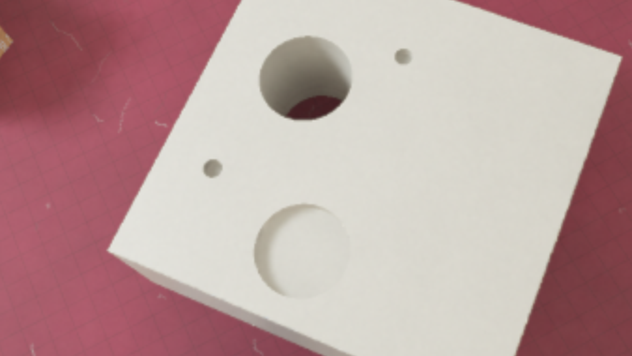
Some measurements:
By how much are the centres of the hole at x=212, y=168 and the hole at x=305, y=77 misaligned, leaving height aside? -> About 5 cm.
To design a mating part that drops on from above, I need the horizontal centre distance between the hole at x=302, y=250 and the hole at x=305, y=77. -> About 7 cm.
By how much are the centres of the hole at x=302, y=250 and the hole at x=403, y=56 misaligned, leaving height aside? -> About 9 cm.
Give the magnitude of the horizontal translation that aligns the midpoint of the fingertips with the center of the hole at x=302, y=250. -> About 9 cm.
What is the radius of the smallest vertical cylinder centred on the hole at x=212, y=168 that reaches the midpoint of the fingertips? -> About 14 cm.
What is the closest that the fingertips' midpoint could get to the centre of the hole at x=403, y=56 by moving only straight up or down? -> About 17 cm.
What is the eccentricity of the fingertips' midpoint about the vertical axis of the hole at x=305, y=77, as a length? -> About 16 cm.
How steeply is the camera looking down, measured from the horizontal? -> About 69°.
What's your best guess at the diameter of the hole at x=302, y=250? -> About 4 cm.
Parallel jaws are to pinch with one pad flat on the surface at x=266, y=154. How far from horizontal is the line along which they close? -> About 90°.
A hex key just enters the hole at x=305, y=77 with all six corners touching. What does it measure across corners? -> About 4 cm.
